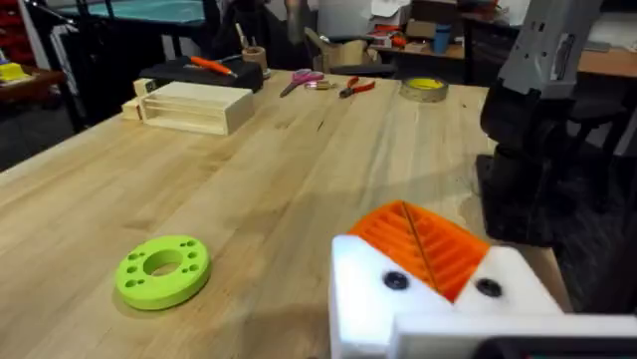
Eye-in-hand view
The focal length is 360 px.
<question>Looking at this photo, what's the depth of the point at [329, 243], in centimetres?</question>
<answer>41.4 cm</answer>
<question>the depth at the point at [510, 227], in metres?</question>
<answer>0.430 m</answer>
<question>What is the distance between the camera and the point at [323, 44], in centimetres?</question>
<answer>150.1 cm</answer>
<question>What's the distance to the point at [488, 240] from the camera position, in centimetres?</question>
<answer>41.9 cm</answer>
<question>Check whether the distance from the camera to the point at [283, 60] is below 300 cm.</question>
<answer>yep</answer>
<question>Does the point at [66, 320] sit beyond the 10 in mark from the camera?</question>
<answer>yep</answer>
